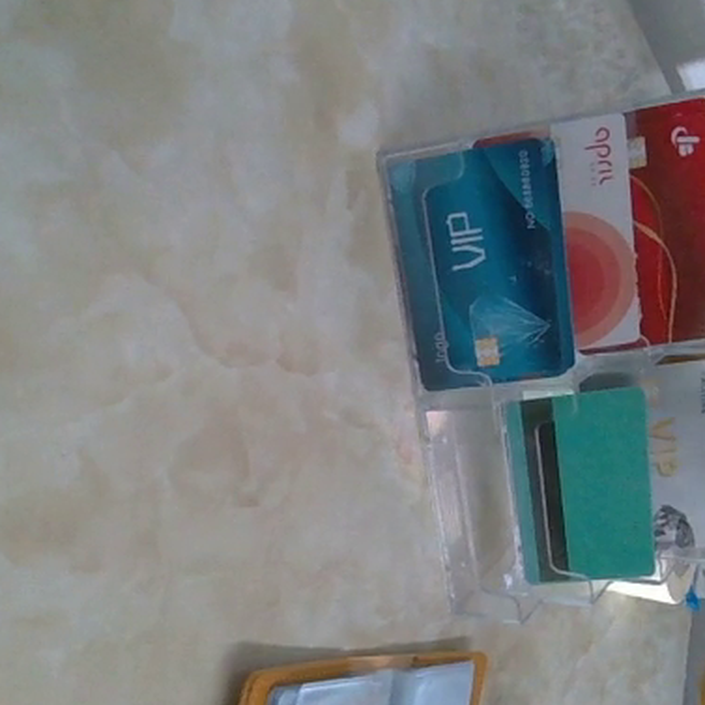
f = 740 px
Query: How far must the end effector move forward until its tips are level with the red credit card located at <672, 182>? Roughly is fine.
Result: 0.21 m
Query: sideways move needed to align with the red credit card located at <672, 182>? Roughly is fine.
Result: Right 0.13 m
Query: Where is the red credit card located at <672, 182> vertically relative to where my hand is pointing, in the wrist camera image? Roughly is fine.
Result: Up 0.02 m
